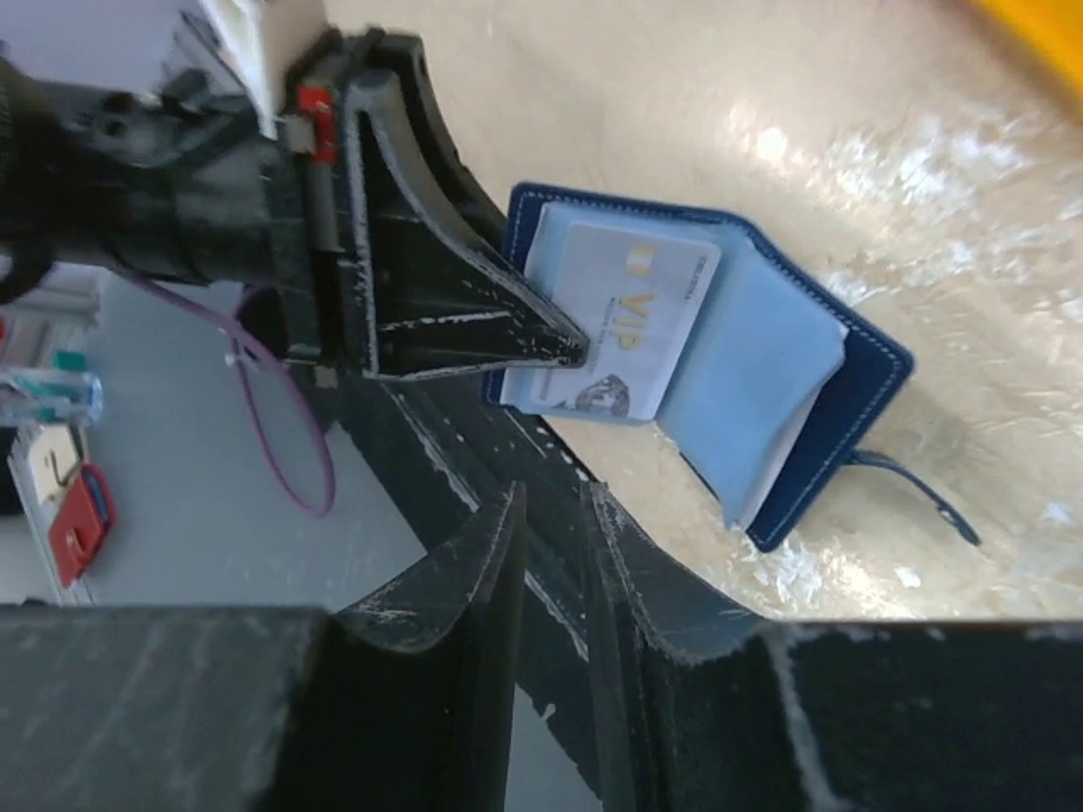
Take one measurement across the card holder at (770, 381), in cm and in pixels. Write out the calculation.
Actual size ≈ 13.2 cm
Edges: (506, 245), (855, 442)
Size in pixels = sqrt((855 - 506)^2 + (442 - 245)^2) = 401 px
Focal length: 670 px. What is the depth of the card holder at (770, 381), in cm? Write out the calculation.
Distance = focal length * actual size / size in pixels = 670 * 13.2 / 401 = 22.1 cm
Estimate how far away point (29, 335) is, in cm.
85.3
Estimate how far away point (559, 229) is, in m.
0.22
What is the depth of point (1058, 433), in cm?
22.8
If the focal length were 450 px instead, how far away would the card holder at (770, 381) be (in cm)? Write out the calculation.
Distance = focal length * actual size / size in pixels = 450 * 13.2 / 401 = 14.8 cm
